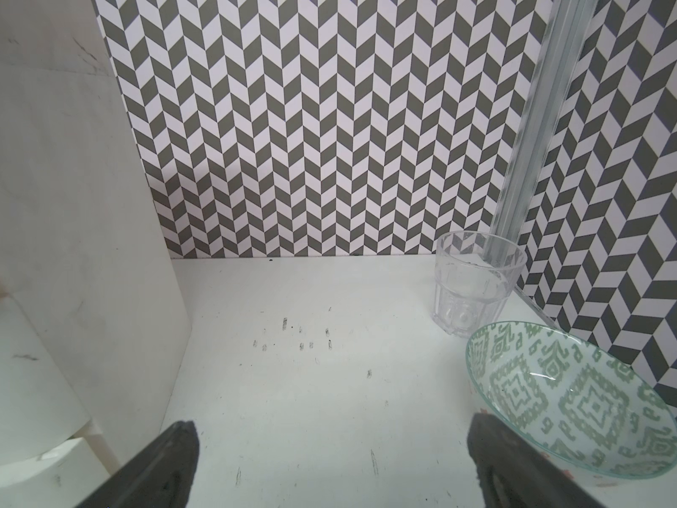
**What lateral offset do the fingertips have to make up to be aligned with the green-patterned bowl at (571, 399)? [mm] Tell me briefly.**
Looks like 201 millimetres right.

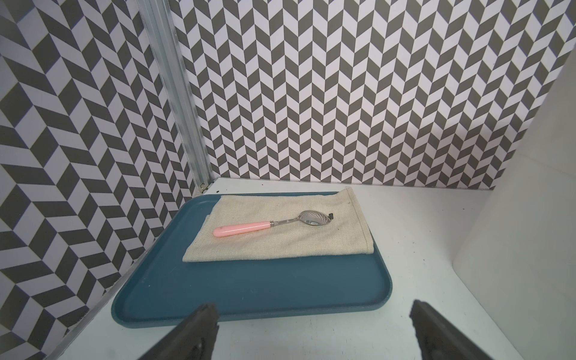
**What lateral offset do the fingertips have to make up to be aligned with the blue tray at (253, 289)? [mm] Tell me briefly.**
Looks like 62 millimetres left.

